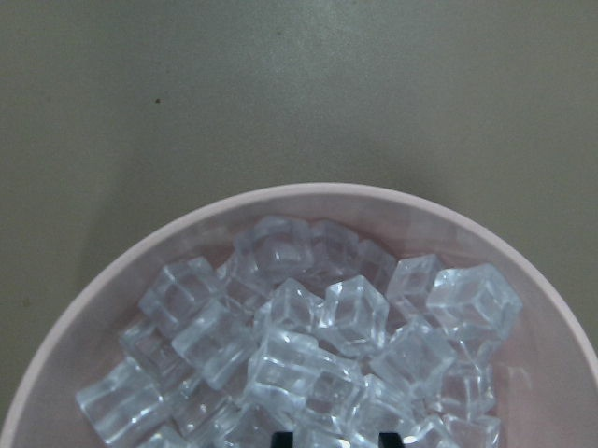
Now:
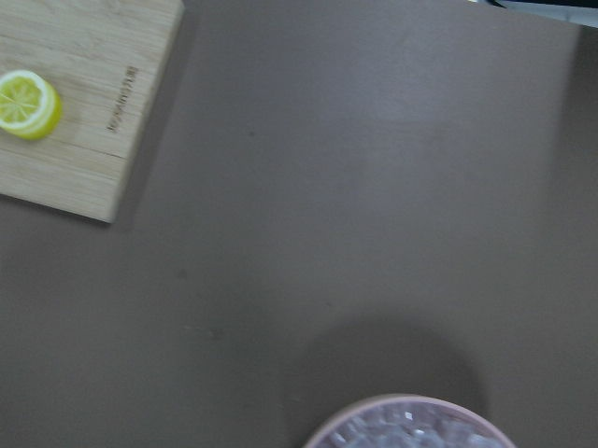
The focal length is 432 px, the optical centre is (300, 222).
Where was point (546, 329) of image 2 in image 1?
[536, 106]
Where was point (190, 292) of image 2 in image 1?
out of view
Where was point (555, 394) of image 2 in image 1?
[559, 210]
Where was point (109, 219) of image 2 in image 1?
out of view
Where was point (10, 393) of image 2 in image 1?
out of view
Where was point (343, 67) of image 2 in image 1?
out of view
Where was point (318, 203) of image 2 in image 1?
out of view
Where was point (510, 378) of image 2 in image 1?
[486, 193]
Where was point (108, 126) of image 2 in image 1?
out of view
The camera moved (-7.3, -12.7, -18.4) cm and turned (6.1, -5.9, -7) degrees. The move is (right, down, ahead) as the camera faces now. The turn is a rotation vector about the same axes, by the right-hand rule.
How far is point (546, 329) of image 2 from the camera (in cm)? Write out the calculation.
Match in image 1: (536, 106)
Lens distortion: small
Corrected for the turn = (536, 106) rotated by (-6.1, 5.9, 7) degrees = (602, 182)
Disparity in y = 182 - 329 = -147 px
Pixels from centre = 182 - 222 = -40 px
Depth = (focal length · move down - pixels from centre · move ahead) / disparity = (432 · (-12.7) - (-40) · (-18.4)) / (-147) = (-5486.4 - 736) / (-147) = -6222.4 / (-147) = 42.3 cm
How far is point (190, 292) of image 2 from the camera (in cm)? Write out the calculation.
Match in image 1: out of view, so can't triangulate
Depth by eye ≈ 42.3 cm
